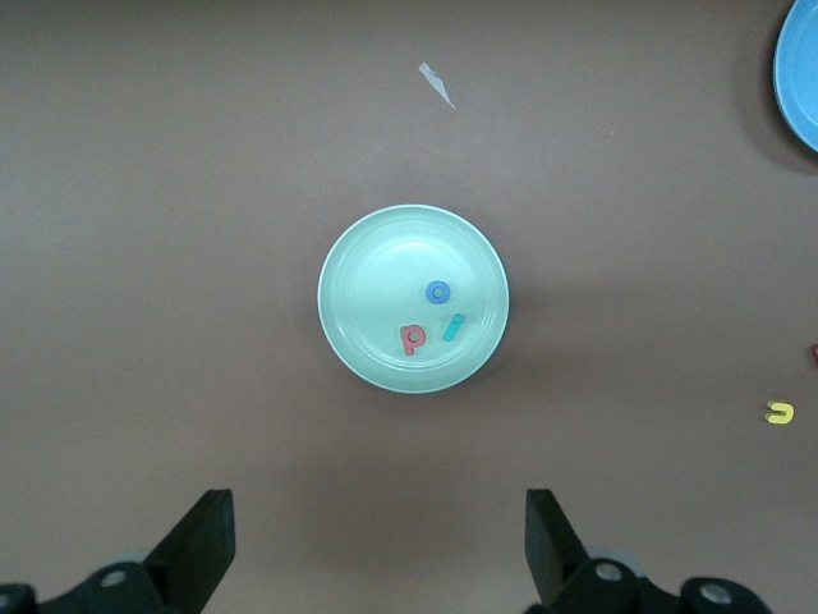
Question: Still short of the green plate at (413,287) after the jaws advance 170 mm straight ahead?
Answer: Yep

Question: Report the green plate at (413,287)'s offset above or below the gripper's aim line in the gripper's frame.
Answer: 57 mm up

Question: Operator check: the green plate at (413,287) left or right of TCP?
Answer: Right

